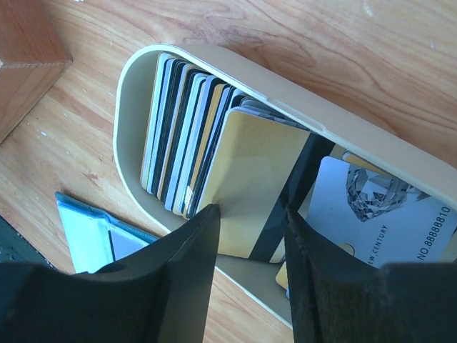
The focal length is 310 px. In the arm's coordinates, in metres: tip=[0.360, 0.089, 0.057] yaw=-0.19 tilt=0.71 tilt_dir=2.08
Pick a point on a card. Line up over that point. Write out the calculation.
Card: pixel (405, 234)
Where the gripper would land: (249, 210)
Gap right in the image ≈ 0.069 m
Gap up in the image ≈ 0.006 m, ignoring height (the point only appears below the landing spot because of the viewpoint)
Image right, in the arm's axes = (cos(yaw), sin(yaw)) = (cos(-0.19), sin(-0.19)) = (0.982, -0.189)
Image up, in the arm's axes = (-sin(yaw), cos(yaw)) = (0.189, 0.982)
Move = gap right · image right + gap up · image up = 0.069 · (0.982, -0.189) + 0.006 · (0.189, 0.982) = (0.069, -0.007) m
New position = tip + move = (0.360, 0.089) + (0.069, -0.007) = (0.429, 0.082) m
Distance to move = √(0.069² + (-0.007)²) = 0.069 m
Lined up to begin with (within 0.02 m)? 0.069 ≥ 0.02, so no
